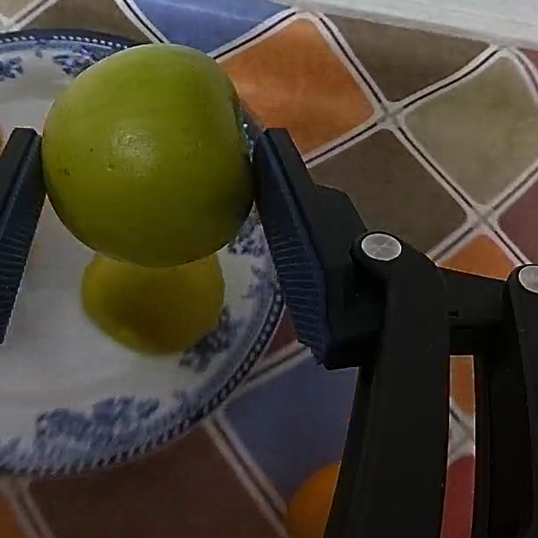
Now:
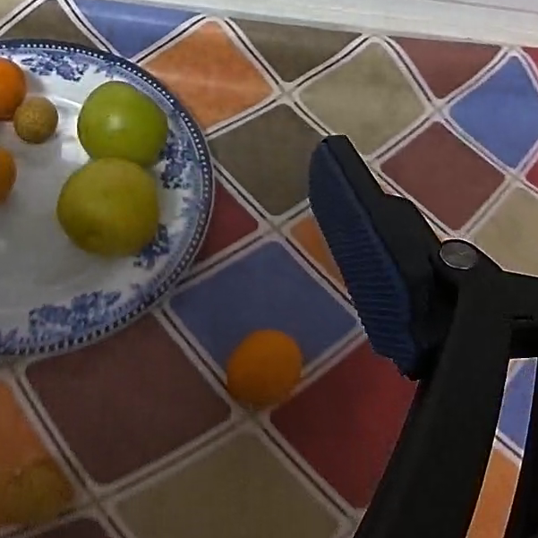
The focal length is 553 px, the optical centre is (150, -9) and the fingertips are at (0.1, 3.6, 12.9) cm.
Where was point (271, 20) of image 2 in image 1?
[378, 19]
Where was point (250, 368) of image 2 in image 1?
[320, 505]
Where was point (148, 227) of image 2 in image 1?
[205, 308]
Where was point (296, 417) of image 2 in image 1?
out of view
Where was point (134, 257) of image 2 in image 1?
[182, 353]
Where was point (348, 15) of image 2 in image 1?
[472, 18]
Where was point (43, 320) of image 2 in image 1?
[54, 430]
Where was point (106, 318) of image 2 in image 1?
[136, 435]
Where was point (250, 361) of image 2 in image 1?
[322, 497]
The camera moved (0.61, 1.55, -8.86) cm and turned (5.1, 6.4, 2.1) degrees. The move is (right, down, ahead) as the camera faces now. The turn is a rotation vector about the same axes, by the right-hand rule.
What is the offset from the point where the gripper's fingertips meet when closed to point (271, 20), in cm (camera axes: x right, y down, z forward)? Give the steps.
Match in image 1: (378, 19)
Lens distortion: too large to triangulate
Estimated depth ≈ 35.8 cm
Right of the camera ≈ 8.0 cm
Down from the camera ≈ 1.9 cm
From the fingertips = (right, down, depth) - fingertips = (8.0, 1.9, 35.8) - (0.1, 3.6, 12.9) = (7.9, -1.7, 22.9) cm
Between the fingers? no
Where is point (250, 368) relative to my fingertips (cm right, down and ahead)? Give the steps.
Match in image 1: (320, 505)
Lens distortion: too large to triangulate
Estimated depth ≈ 18.6 cm
Right of the camera ≈ 4.1 cm
Down from the camera ≈ 15.5 cm
From the fingertips = (right, down, depth) - fingertips = (4.1, 15.5, 18.6) - (0.1, 3.6, 12.9) = (4.0, 11.9, 5.7) cm
Between the fingers? no
